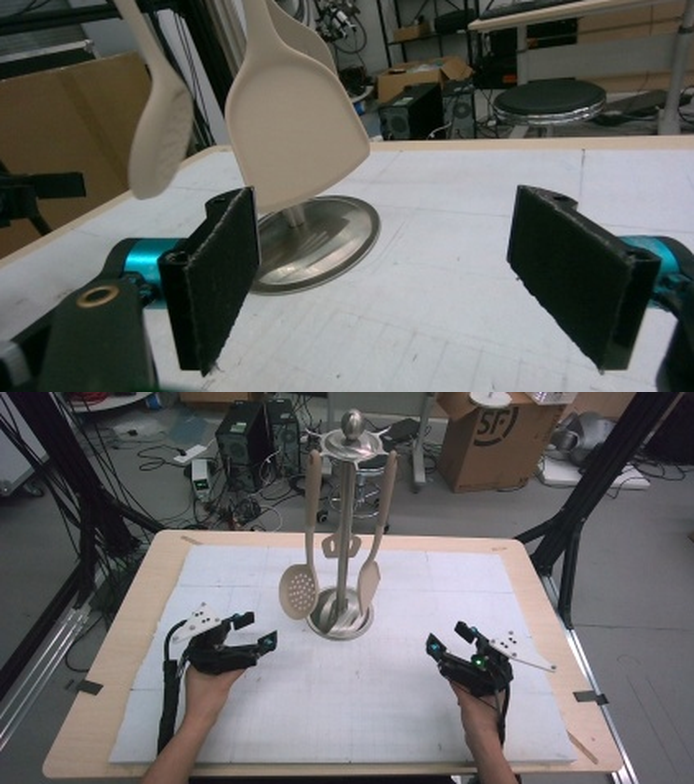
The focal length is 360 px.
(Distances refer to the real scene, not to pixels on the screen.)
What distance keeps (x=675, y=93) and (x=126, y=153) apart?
100.25 inches

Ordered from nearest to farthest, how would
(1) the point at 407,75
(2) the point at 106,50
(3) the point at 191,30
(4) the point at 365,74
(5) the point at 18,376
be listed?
(5) the point at 18,376 → (3) the point at 191,30 → (2) the point at 106,50 → (1) the point at 407,75 → (4) the point at 365,74

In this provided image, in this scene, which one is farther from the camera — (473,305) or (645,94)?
(645,94)

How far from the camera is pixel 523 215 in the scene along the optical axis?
3.85 inches

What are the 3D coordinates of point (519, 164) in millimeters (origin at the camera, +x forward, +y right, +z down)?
(362, 175, -32)

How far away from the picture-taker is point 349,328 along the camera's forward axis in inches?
9.19

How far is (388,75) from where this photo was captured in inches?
108.82

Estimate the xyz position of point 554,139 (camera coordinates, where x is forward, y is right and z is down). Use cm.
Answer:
(39.0, 22.7, -6.2)

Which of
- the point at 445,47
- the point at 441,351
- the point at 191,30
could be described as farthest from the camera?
the point at 445,47

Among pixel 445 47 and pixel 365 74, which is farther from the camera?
pixel 365 74

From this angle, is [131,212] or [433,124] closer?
[131,212]

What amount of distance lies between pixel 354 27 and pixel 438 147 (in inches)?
117.16

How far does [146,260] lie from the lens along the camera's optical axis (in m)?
0.074

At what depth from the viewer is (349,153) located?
27.1 cm

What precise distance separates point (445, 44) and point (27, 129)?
2.918 meters

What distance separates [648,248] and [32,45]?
2.891 metres

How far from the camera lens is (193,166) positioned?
2.075 feet

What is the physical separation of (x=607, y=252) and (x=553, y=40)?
2.683 metres

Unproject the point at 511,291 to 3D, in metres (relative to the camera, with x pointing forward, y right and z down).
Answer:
(0.227, 0.104, 0.061)

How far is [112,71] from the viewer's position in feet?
5.944

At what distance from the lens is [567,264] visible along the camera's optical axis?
0.079 metres

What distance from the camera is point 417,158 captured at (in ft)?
1.424

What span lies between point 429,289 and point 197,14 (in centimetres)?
143.7
